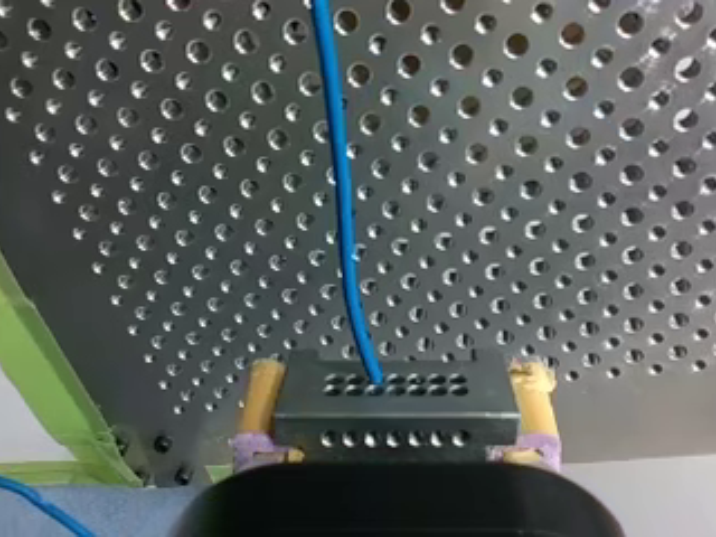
Q1. At what distance from the camera does point x=119, y=327 appear? Measure in mm. Roughly is fine.
A1. Around 356 mm.

Q2. How far away does point x=607, y=468 sit from the point where this was shot? Measure in mm. Roughly is fine.
A2. 371 mm from the camera.

Q3. What's the range from the camera to point x=61, y=500? Measure in mm. Roughly is fine.
A3. That's 443 mm.

Q4. please estimate depth for point x=231, y=321
Measure in mm. Roughly is fine.
A4. I'd estimate 341 mm.

Q5. Depth reading at point x=110, y=249? Measure in mm. Roughly is fine.
A5. It's roughly 331 mm from the lens.

